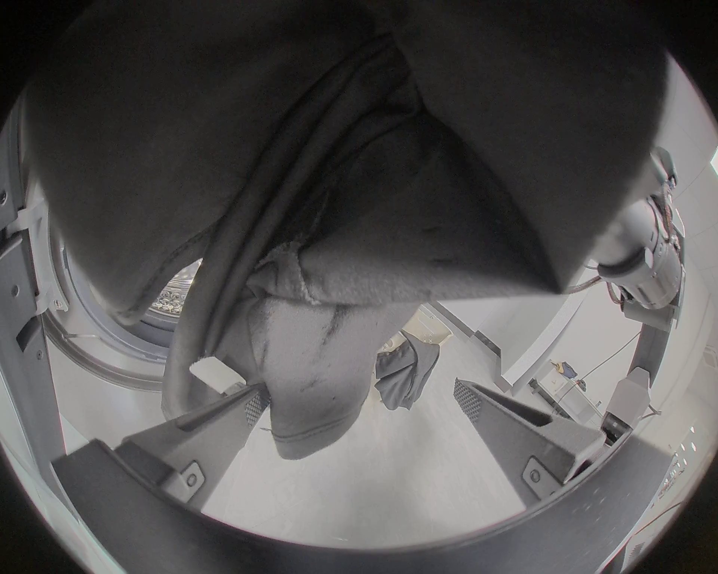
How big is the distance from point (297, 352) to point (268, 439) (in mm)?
544

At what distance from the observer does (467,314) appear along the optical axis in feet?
7.018

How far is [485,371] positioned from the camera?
1484 mm

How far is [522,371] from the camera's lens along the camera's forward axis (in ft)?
4.042

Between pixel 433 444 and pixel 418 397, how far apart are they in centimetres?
22.9

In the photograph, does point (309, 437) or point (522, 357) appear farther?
point (522, 357)

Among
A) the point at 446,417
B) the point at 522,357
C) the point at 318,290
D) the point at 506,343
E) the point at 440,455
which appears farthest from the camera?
the point at 506,343

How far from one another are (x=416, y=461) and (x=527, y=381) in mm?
1453

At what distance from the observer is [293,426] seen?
7.4 cm

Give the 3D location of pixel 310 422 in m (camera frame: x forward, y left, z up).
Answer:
(0.078, 0.023, -0.064)

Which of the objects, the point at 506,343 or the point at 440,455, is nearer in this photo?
the point at 440,455

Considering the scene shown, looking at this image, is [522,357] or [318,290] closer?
[318,290]

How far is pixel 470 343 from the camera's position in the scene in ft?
6.249

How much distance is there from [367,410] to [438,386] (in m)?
0.552

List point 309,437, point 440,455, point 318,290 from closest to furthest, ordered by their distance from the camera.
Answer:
1. point 318,290
2. point 309,437
3. point 440,455

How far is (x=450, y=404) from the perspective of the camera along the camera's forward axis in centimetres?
89.0

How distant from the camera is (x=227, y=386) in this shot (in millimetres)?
78

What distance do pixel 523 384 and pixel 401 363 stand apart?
1.658 meters

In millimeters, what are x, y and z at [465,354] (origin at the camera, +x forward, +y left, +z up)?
(1584, -972, -631)

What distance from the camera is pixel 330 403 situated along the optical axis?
0.082m

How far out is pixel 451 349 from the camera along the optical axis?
1.539 metres

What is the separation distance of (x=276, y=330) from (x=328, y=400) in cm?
4.1

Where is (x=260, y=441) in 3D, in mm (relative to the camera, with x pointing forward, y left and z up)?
(385, 255, -403)
